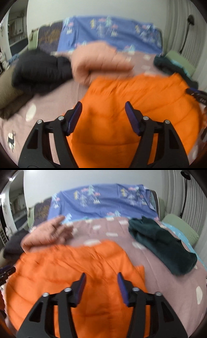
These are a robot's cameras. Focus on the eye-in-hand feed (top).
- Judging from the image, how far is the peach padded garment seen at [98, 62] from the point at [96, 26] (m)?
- 0.863 m
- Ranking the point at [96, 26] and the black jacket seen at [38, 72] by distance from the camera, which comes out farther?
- the point at [96, 26]
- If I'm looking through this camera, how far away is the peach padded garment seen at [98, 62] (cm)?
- 23.1 cm
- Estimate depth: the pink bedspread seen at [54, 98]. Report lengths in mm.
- 227 mm
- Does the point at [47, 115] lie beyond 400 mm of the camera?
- no
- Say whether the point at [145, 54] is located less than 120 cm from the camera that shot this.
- yes
